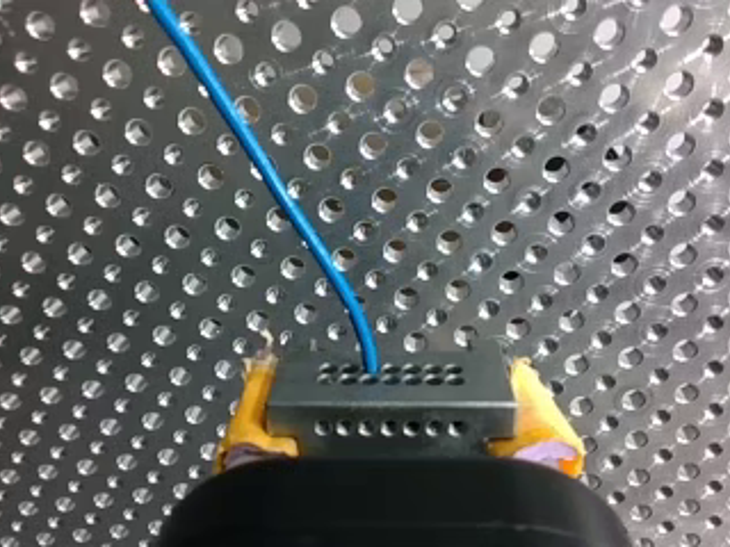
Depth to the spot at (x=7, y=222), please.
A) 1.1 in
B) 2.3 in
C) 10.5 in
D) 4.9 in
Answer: C
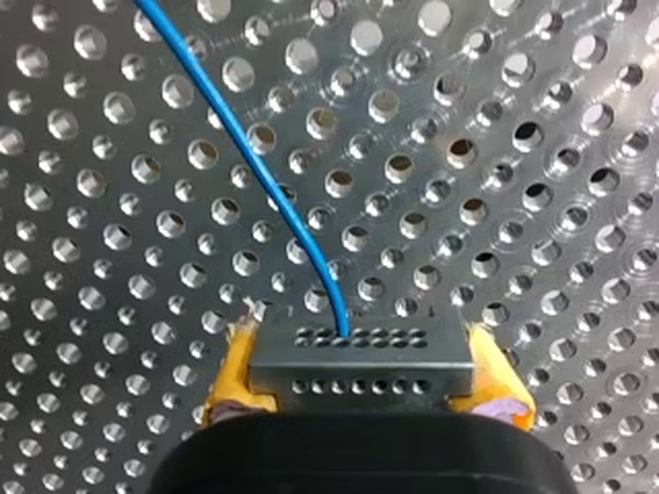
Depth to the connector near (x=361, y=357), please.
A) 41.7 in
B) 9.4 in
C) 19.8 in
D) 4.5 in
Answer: D
